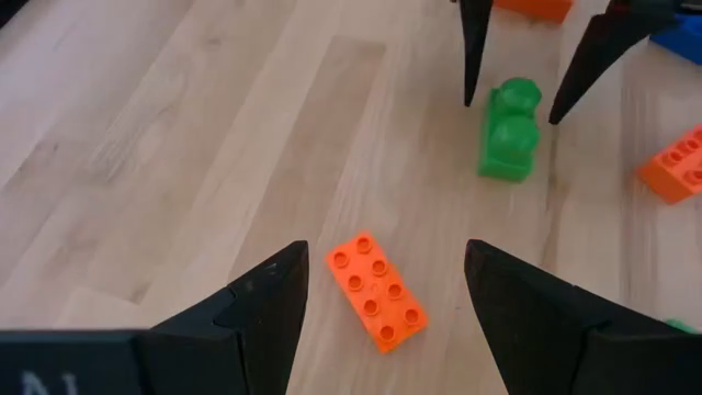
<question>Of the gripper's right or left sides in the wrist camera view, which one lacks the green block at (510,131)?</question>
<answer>Left</answer>
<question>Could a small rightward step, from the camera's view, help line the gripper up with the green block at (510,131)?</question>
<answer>Yes</answer>
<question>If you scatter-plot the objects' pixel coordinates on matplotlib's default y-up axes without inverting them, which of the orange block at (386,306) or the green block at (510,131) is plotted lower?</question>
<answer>The green block</answer>
